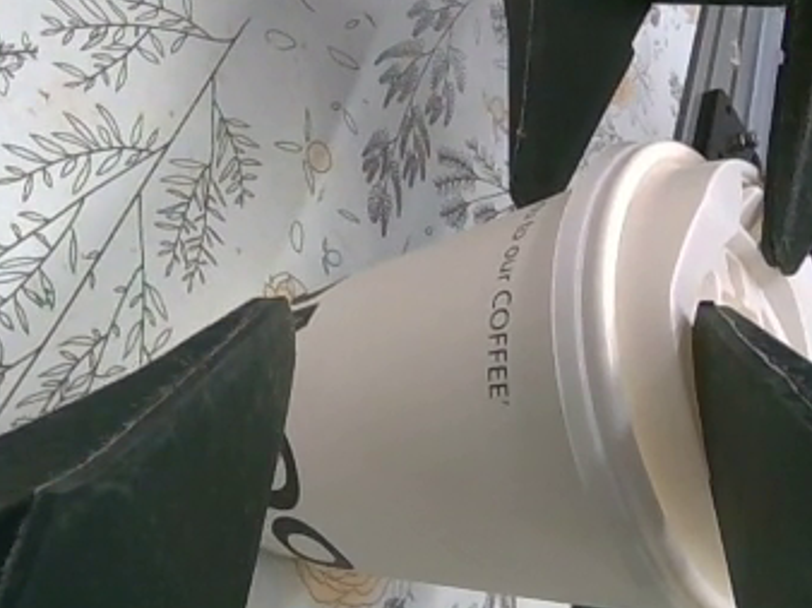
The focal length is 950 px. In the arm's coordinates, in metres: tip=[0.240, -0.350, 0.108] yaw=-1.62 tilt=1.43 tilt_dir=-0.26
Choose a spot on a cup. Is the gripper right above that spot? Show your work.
Cup: pixel (493, 424)
Where the gripper would land: (489, 324)
Offset right in the picture: about 0.010 m
Offset up in the picture: about -0.013 m
Picture right, in the arm's axes = (cos(yaw), sin(yaw)) = (cos(-1.62), sin(-1.62)) = (-0.049, -0.999)
Picture up, in the arm's axes = (-sin(yaw), cos(yaw)) = (0.999, -0.049)
Move = offset right * picture right + offset up * picture up = 0.010 * (-0.049, -0.999) + (-0.013) * (0.999, -0.049) = (-0.013, -0.009) m
New position = tip + move = (0.240, -0.350) + (-0.013, -0.009) = (0.227, -0.359) m
Distance to move = sqrt((-0.013)^2 + (-0.009)^2) = 0.016 m
Lined up (within 0.02 m)? 0.016 < 0.02, so yes
